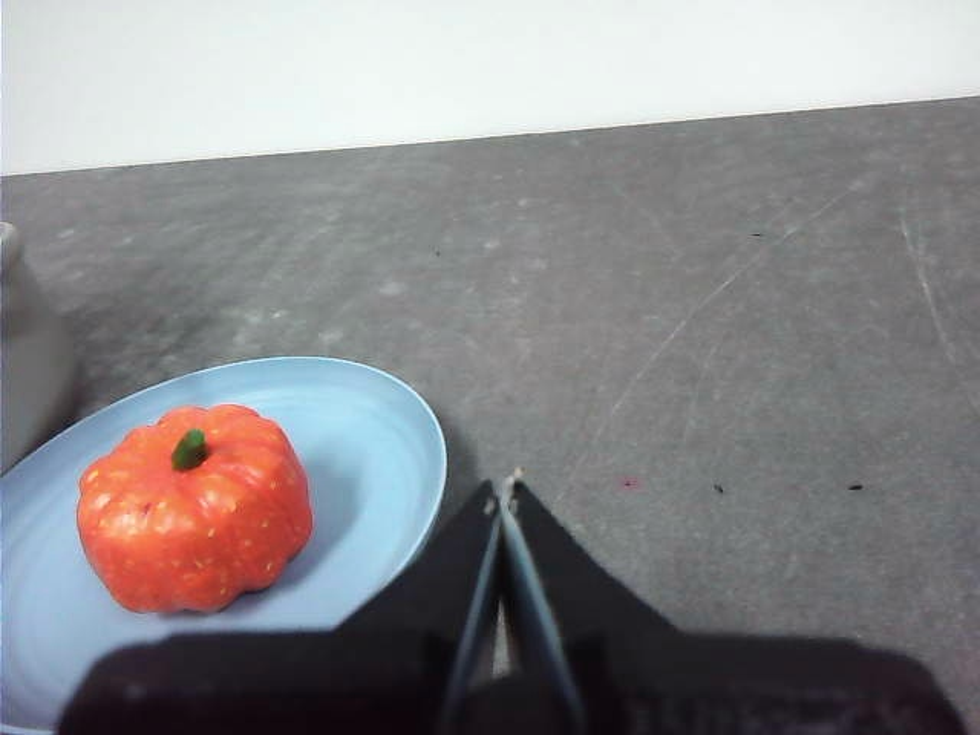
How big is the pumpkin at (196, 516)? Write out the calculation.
Real span ~ 7.5 cm
Edges: (150, 425), (237, 598)
Span in the image = sqrt((237 - 150)**2 + (598 - 425)**2) = 194 px
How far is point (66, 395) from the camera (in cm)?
35.2
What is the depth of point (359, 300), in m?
0.466
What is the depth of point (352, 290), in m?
0.481
